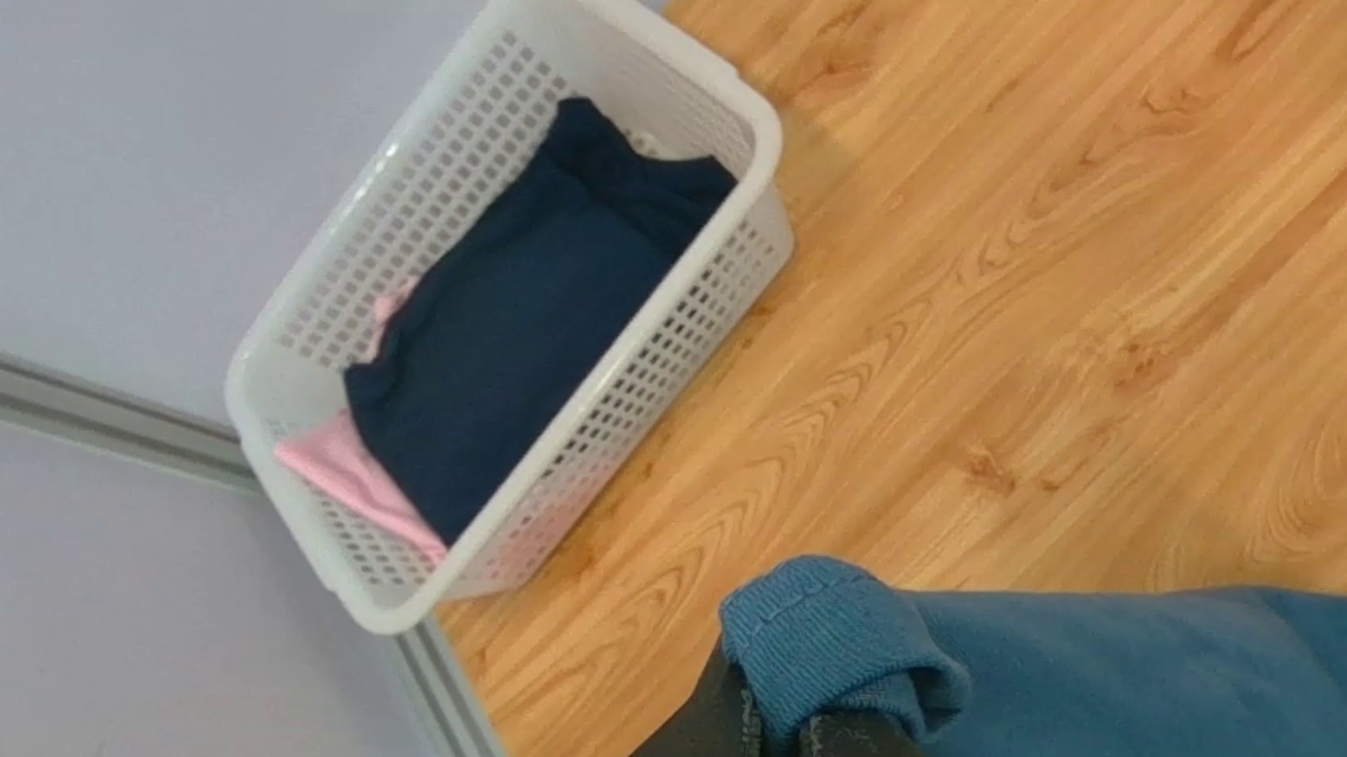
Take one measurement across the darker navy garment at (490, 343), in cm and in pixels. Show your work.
Physical span ≈ 25.1 cm
Opposite edges: (389, 472), (640, 154)
Apparent span = sqrt((640 - 389)^2 + (472 - 154)^2) = 405 px
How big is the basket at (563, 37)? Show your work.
Physical span ≈ 35.4 cm
Opposite edges: (304, 553), (703, 49)
Apparent span = sqrt((703 - 304)^2 + (553 - 49)^2) = 643 px
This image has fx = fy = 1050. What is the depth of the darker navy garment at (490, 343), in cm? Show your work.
Depth = focal length * physical span / apparent span = 1050 * 25.1 / 405 = 65.1 cm
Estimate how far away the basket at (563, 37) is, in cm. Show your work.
Depth = focal length * physical span / apparent span = 1050 * 35.4 / 643 = 57.8 cm
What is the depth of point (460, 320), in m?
0.664
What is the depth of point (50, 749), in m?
0.495
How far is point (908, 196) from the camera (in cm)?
58.8
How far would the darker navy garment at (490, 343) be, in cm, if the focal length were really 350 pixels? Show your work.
Depth = focal length * physical span / apparent span = 350 * 25.1 / 405 = 21.7 cm
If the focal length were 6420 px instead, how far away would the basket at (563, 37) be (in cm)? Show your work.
Depth = focal length * physical span / apparent span = 6420 * 35.4 / 643 = 353.4 cm
